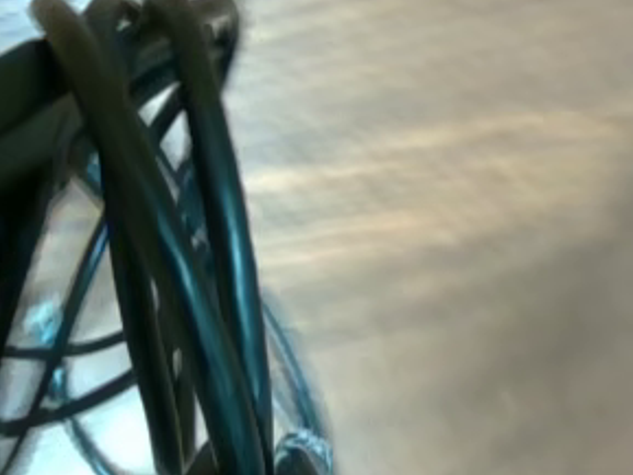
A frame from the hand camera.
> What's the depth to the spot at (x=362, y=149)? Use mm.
Roughly 312 mm from the viewpoint.
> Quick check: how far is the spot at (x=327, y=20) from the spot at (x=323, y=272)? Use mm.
The distance is about 107 mm.
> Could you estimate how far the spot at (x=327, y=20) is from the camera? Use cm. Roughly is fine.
I'd estimate 30 cm.
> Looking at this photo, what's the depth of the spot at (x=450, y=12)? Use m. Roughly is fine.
Maybe 0.32 m.
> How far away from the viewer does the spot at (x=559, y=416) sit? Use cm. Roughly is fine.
About 39 cm.
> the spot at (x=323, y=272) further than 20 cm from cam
Yep
